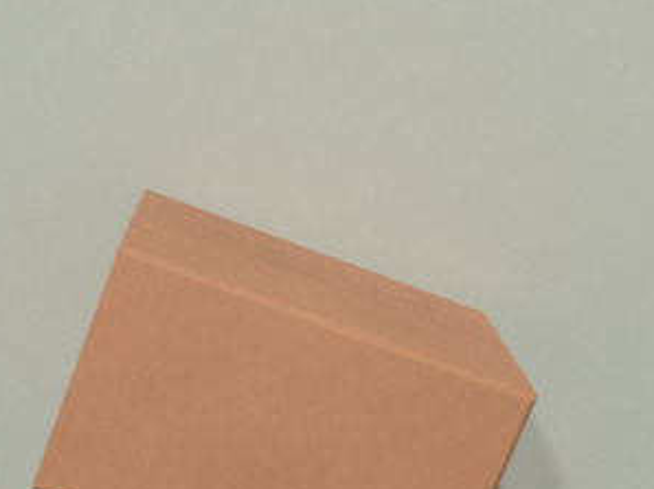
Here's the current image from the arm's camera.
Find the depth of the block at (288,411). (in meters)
approx. 0.150 meters
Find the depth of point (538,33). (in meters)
approx. 0.178 meters
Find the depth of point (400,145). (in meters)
approx. 0.180 meters
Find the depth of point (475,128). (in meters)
approx. 0.180 meters
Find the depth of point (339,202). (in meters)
approx. 0.182 meters
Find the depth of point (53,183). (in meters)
approx. 0.178 meters
